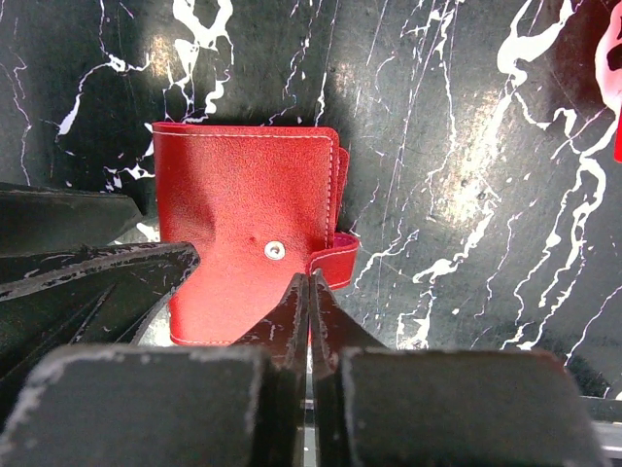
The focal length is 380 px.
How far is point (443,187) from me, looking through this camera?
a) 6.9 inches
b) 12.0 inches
a) 6.9 inches
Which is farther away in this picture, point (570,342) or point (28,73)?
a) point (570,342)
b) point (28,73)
a) point (570,342)
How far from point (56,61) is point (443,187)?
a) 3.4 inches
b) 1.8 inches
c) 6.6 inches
c) 6.6 inches
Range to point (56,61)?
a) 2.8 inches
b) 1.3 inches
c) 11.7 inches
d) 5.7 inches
d) 5.7 inches
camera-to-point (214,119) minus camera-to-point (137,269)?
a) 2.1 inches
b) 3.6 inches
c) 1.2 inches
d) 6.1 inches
c) 1.2 inches
